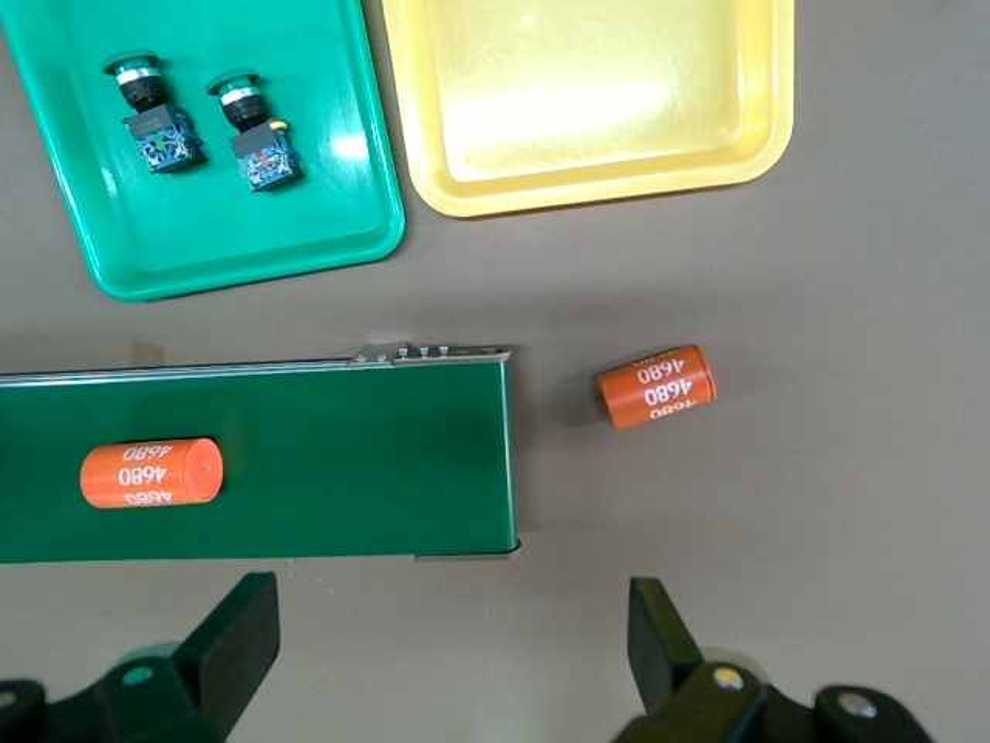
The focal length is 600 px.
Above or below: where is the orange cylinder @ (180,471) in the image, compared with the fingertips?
above
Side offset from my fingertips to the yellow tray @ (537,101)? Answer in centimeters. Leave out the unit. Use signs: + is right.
4.1
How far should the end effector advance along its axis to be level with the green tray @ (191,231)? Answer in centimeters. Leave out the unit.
32.8
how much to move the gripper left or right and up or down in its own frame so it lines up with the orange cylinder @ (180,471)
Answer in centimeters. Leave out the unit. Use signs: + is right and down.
-20.7, 3.6
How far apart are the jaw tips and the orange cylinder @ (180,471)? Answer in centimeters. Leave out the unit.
32.5
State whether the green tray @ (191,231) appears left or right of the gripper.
left
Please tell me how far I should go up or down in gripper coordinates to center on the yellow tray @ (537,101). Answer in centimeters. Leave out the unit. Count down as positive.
-22.4
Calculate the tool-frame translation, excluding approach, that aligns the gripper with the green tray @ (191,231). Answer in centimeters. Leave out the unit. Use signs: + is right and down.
-23.0, -13.6
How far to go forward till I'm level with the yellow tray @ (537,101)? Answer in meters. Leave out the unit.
0.293
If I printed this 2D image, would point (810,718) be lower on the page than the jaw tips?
yes
